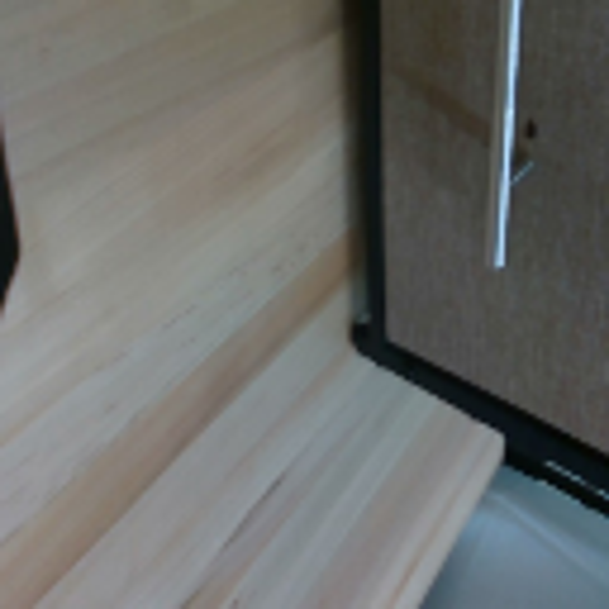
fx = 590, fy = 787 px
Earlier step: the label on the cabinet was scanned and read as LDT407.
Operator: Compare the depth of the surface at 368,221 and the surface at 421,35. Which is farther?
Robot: the surface at 368,221
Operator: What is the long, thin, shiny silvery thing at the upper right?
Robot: It looks like a metal bar handle on a brown panel.
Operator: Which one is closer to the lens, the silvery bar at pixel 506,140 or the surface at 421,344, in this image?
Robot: the silvery bar at pixel 506,140
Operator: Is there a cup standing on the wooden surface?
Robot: No, there is no cup on the wooden surface.
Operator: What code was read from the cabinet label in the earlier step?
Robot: The code read from the cabinet label was LDT407.
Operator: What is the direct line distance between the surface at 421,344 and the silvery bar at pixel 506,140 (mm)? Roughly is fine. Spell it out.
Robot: one hundred forty-two millimetres
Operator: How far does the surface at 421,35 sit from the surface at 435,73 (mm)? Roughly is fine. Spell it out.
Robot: eighteen millimetres
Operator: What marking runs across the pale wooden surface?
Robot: Streaky wood grain in light and darker bands
